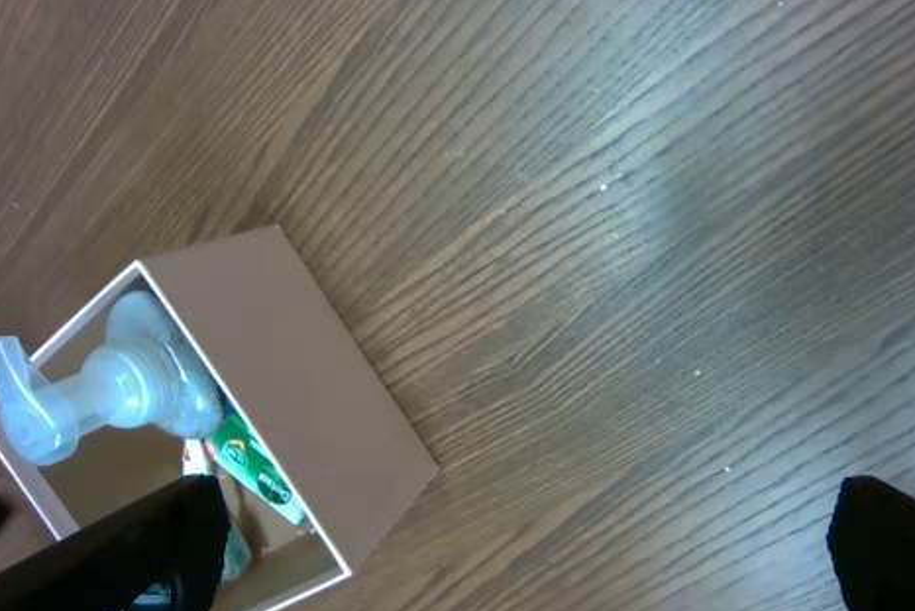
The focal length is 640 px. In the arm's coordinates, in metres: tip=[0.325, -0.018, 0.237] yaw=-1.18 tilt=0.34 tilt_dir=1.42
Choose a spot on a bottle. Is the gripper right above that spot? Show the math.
Bottle: at (142, 384)
Where the gripper would land: (664, 230)
Offset right in the image: about -0.228 m
Offset up in the image: about -0.066 m
Image right, in the arm's axes = (cos(yaw), sin(yaw)) = (cos(-1.18), sin(-1.18)) = (0.381, -0.925)
Image up, in the arm's axes = (-sin(yaw), cos(yaw)) = (0.925, 0.381)
Move = offset right * image right + offset up * image up = -0.228 * (0.381, -0.925) + (-0.066) * (0.925, 0.381) = (-0.148, 0.186) m
New position = tip + move = (0.325, -0.018) + (-0.148, 0.186) = (0.177, 0.168) m
Length of the move = sqrt((-0.148)^2 + 0.186^2) = 0.238 m
Lined up (within 0.02 m)? 0.238 >= 0.02, so no
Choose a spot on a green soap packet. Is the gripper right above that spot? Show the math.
Green soap packet: at (234, 448)
Where the gripper would land: (664, 230)
Offset right in the image: about -0.266 m
Offset up in the image: about -0.155 m
Image right, in the arm's axes = (cos(yaw), sin(yaw)) = (cos(-1.18), sin(-1.18)) = (0.381, -0.925)
Image up, in the arm's axes = (-sin(yaw), cos(yaw)) = (0.925, 0.381)
Move = offset right * image right + offset up * image up = -0.266 * (0.381, -0.925) + (-0.155) * (0.925, 0.381) = (-0.245, 0.187) m
New position = tip + move = (0.325, -0.018) + (-0.245, 0.187) = (0.080, 0.169) m
Length of the move = sqrt((-0.245)^2 + 0.187^2) = 0.308 m
Lined up (within 0.02 m)? 0.308 >= 0.02, so no
